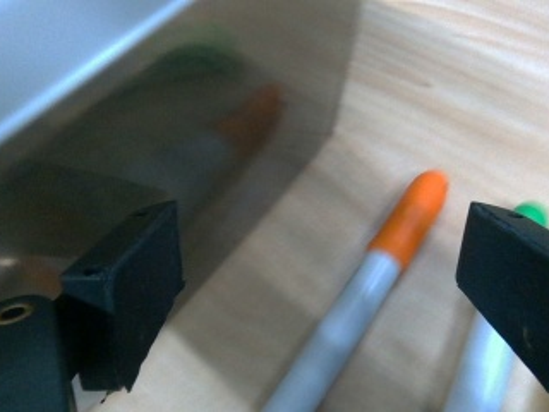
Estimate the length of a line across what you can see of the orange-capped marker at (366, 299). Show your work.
Physical size ~ 1.3 cm
Edge pixels: (346, 286), (378, 307)
Size in the image = sqrt((378 - 346)**2 + (307 - 286)**2) = 38 px
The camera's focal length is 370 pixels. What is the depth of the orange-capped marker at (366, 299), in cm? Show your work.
Distance = focal length * physical size / size in the image = 370 * 1.3 / 38 = 12.7 cm
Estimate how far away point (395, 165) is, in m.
0.18
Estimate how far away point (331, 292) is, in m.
0.15
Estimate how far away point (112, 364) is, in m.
0.06
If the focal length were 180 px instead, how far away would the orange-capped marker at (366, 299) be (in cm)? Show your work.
Distance = focal length * physical size / size in the image = 180 * 1.3 / 38 = 6.2 cm
